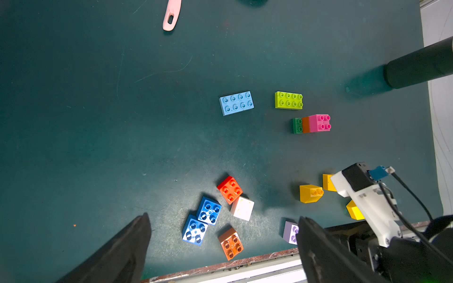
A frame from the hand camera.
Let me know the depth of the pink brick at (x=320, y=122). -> Roughly 12.0 in from the viewpoint.
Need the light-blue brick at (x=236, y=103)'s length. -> I'd guess 2.5 in.
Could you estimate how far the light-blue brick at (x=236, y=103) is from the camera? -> I'd say 11.6 in.
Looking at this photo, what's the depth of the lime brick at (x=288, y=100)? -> Looks like 12.9 in.
